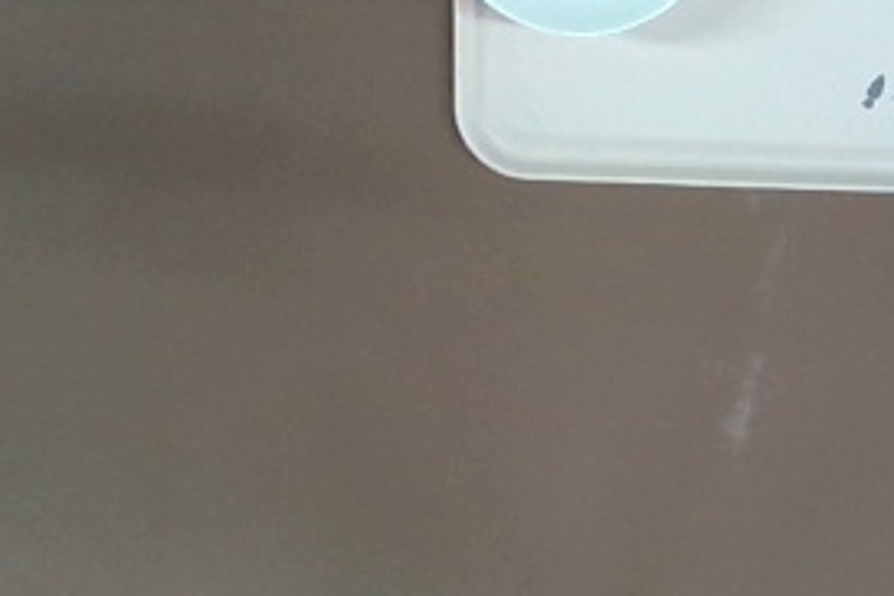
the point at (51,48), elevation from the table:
0.00 m
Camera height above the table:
0.57 m
